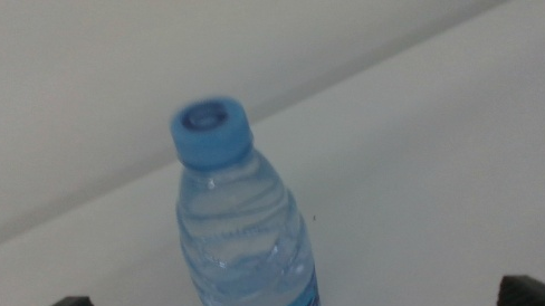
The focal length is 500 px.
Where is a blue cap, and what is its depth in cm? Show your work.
Position in the image: (211, 132)
Edges: (176, 145), (247, 121)
Apparent span = √((247 - 176)² + (145 - 121)²) = 75 px
Actual span ≈ 2.8 cm
Distance = focal length · actual span / apparent span = 500 · 2.8 / 75 = 18.7 cm
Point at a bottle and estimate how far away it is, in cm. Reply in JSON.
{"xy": [246, 247], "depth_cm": 21.7}
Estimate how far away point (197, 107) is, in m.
0.198
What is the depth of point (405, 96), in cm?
43.8
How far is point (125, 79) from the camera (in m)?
0.426
